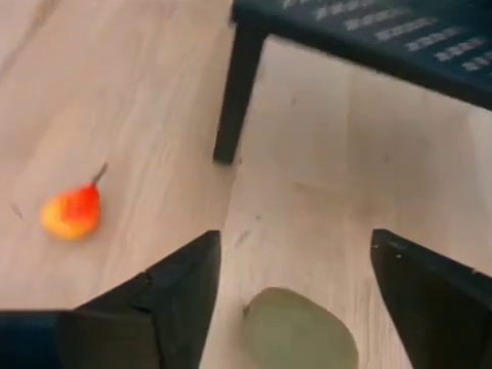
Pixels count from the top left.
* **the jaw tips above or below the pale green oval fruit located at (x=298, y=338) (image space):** above
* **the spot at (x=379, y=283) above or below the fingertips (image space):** below
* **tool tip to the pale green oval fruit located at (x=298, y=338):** 9.3 cm
